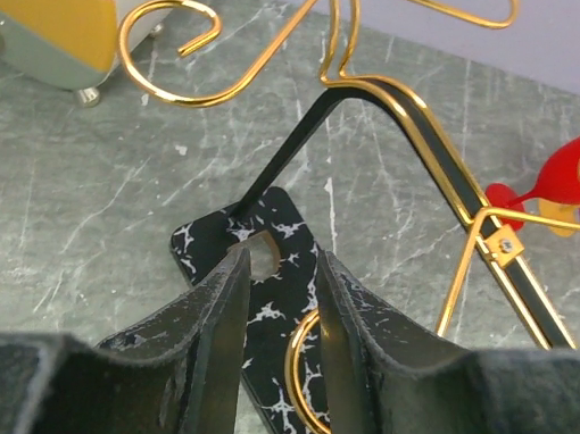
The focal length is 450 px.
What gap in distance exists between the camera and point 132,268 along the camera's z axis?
1.375 ft

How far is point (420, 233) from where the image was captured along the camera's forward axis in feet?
1.849

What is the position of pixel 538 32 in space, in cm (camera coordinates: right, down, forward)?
(38.8, -28.8, 68.2)

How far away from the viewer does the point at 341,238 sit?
0.518m

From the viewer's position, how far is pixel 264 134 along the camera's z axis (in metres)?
0.530

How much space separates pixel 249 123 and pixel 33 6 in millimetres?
248

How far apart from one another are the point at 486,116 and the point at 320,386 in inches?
19.99

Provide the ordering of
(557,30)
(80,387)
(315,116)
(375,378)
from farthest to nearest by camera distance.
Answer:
(557,30)
(315,116)
(375,378)
(80,387)

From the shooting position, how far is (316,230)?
1.671 feet

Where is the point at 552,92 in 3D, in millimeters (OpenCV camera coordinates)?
(476, -226, 796)

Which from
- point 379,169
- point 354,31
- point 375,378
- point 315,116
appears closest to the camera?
point 375,378

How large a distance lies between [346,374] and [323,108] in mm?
214

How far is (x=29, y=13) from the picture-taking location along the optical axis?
13.72 inches

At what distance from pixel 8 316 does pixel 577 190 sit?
60.0cm

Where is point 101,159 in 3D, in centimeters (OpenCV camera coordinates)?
(-19.0, -5.8, 44.6)

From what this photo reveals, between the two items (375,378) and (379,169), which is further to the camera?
(379,169)

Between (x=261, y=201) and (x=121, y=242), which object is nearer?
(x=121, y=242)

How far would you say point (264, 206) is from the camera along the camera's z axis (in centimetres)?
47.3

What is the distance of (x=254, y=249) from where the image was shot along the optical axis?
1.483 feet

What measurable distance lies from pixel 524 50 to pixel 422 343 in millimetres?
795

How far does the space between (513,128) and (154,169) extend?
1.874 ft

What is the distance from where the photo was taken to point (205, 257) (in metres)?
0.430

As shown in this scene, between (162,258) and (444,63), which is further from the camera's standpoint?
(444,63)
